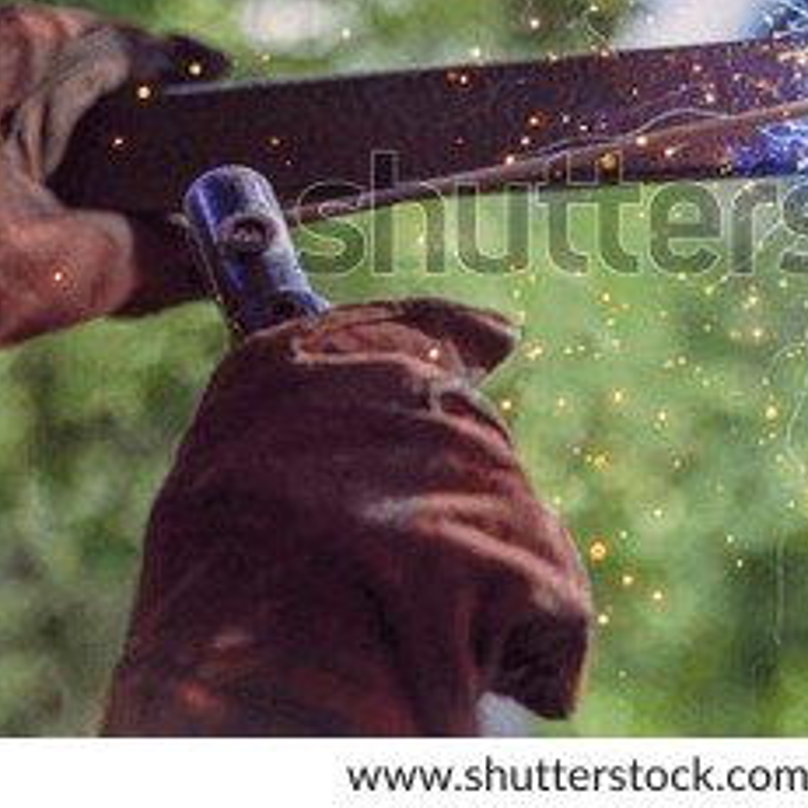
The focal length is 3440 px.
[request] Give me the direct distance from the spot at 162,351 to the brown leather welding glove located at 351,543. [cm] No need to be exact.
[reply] 50 cm
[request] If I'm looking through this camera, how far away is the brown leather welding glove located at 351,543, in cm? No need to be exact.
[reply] 120 cm
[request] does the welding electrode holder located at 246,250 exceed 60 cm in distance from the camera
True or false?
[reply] True
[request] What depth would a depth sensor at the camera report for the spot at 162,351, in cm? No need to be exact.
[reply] 168 cm
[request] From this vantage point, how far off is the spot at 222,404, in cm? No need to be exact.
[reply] 122 cm
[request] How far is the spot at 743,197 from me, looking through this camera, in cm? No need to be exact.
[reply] 153 cm
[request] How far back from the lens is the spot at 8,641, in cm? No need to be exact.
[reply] 171 cm
